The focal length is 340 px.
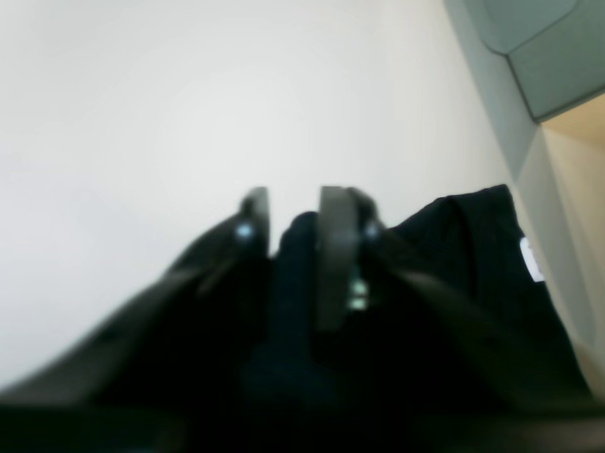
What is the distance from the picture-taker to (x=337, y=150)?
22.1cm

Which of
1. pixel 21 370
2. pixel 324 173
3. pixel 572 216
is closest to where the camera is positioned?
pixel 21 370

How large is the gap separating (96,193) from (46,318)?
0.05 meters

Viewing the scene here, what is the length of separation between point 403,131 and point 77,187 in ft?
0.71

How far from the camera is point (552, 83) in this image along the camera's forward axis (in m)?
0.40

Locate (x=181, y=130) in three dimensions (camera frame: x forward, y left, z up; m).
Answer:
(0.169, 0.060, 0.048)

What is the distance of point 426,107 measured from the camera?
0.29m

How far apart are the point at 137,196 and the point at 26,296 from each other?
0.181 ft

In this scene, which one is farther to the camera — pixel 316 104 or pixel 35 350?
pixel 316 104

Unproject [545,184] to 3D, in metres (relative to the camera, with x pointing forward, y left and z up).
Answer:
(0.370, -0.262, 0.046)

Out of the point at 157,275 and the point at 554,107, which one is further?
the point at 554,107

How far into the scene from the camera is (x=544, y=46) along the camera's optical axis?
39.4cm

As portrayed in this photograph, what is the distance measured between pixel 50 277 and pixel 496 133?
1.249 ft

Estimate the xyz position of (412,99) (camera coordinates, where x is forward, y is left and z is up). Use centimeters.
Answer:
(28.4, -9.1, 10.5)

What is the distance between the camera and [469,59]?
36.6 centimetres

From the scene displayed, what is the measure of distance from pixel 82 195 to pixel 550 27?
489 mm

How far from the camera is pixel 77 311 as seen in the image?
0.13 meters

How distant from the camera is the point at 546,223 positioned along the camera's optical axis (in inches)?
13.59

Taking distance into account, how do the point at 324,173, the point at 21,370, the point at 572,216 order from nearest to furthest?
the point at 21,370
the point at 324,173
the point at 572,216

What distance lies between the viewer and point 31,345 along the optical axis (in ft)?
0.39

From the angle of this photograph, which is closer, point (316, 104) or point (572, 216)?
point (316, 104)

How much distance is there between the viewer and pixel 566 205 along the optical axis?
0.39 m

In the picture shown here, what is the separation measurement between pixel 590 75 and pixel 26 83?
507 mm
